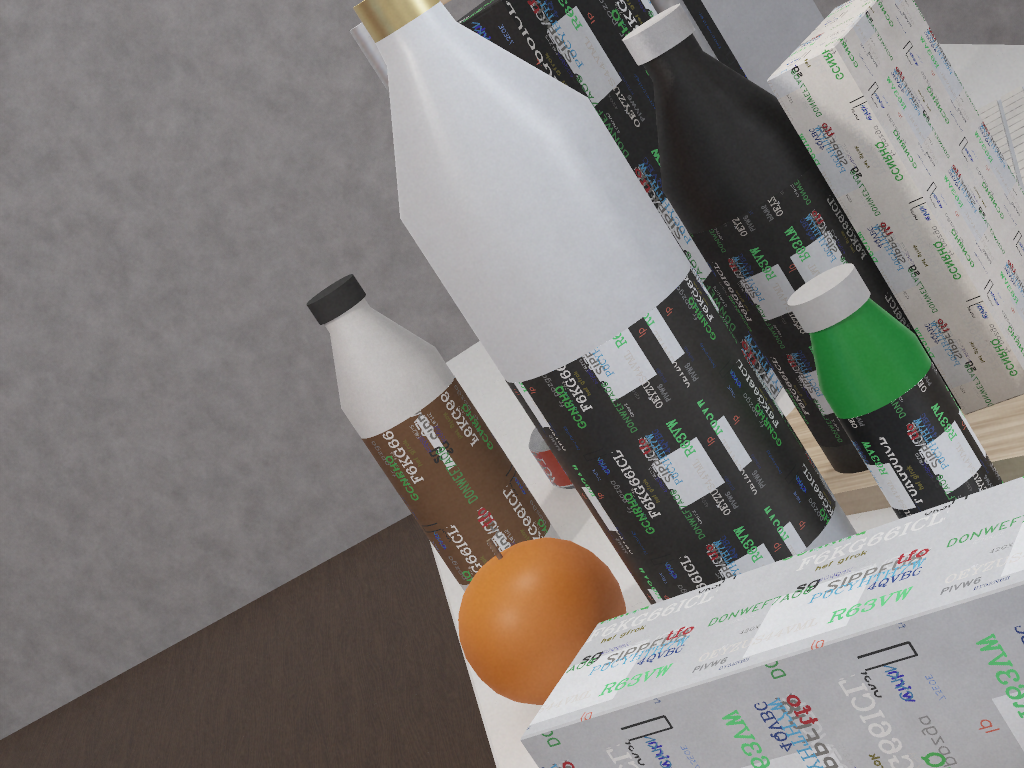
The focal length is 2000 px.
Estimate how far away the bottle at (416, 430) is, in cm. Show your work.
Actual size: about 5.9 cm
Endpoints: (375, 458), (467, 397)
Size in the image = sqrt((467 - 375)^2 + (458 - 397)^2) = 110 px
Distance from the camera = focal length * actual size / size in the image = 2000 * 5.9 / 110 = 107.3 cm
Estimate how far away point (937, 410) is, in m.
0.785
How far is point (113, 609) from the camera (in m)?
4.816
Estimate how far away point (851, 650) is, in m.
0.632
